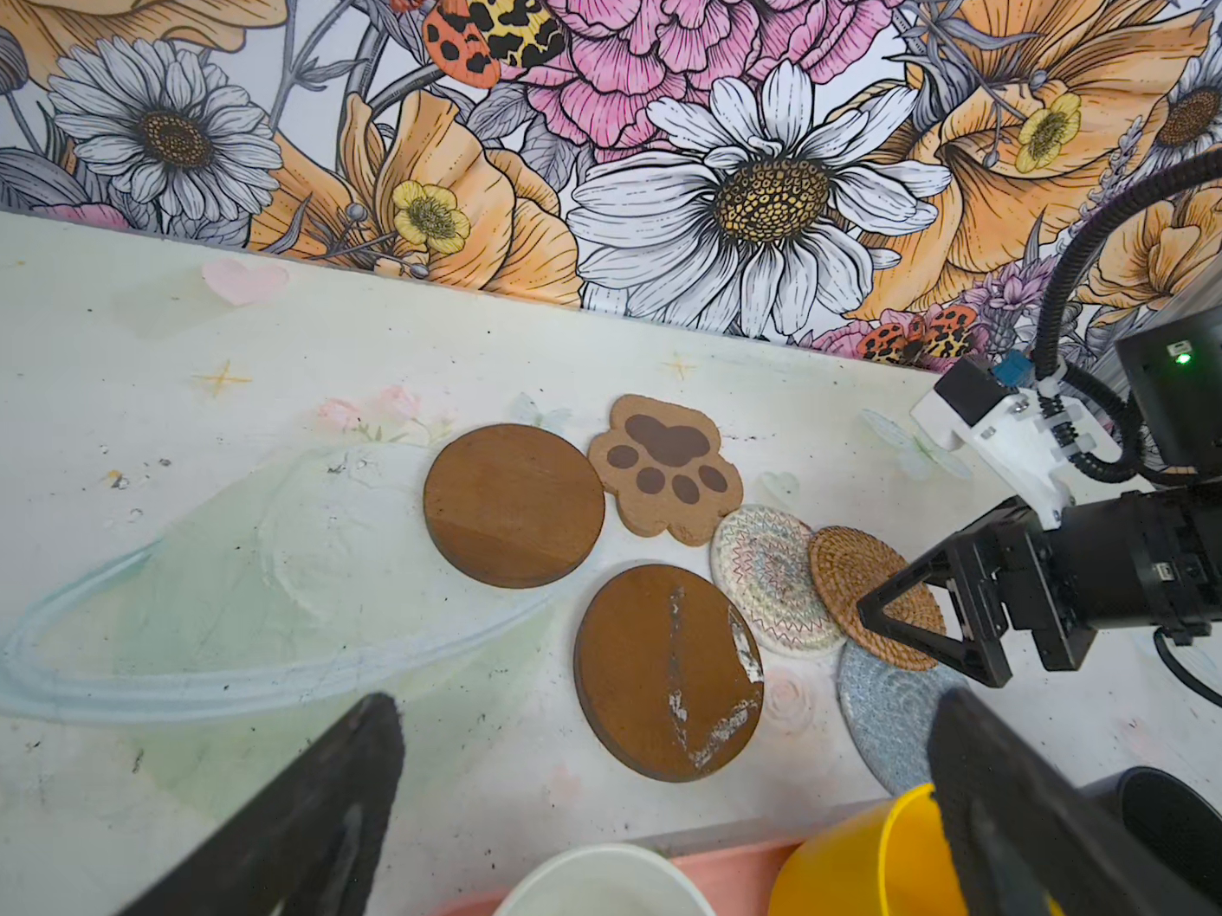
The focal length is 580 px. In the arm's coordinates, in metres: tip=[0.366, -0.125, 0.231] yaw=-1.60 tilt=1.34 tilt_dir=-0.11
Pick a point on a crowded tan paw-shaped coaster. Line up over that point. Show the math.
Crowded tan paw-shaped coaster: pixel (658, 463)
Where the gripper would land: (532, 898)
Gap right in the picture ≈ 0.067 m
Gap up in the picture ≈ 0.258 m
Picture right, in the arm's axes = (cos(yaw), sin(yaw)) = (cos(-1.60), sin(-1.60)) = (-0.029, -1.000)
Picture up, in the arm's axes = (-sin(yaw), cos(yaw)) = (1.000, -0.029)
Move = gap right × picture right + gap up × picture up = 0.067 × (-0.029, -1.000) + 0.258 × (1.000, -0.029) = (0.256, -0.074) m
New position = tip + move = (0.366, -0.125) + (0.256, -0.074) = (0.622, -0.199) m
Length of the move = √(0.256² + (-0.074)²) = 0.266 m
Lined up already (within 0.02 m)? 0.266 ≥ 0.02, so no
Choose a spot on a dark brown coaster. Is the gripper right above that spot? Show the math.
Dark brown coaster: pixel (669, 680)
Where the gripper would land: (532, 898)
Gap right in the picture ≈ 0.074 m
Gap up in the picture ≈ 0.108 m
Picture right, in the arm's axes = (cos(yaw), sin(yaw)) = (cos(-1.60), sin(-1.60)) = (-0.029, -1.000)
Picture up, in the arm's axes = (-sin(yaw), cos(yaw)) = (1.000, -0.029)
Move = gap right × picture right + gap up × picture up = 0.074 × (-0.029, -1.000) + 0.108 × (1.000, -0.029) = (0.106, -0.077) m
New position = tip + move = (0.366, -0.125) + (0.106, -0.077) = (0.472, -0.202) m
Length of the move = √(0.106² + (-0.077)²) = 0.131 m
Lined up (within 0.02 m)? 0.131 ≥ 0.02, so no
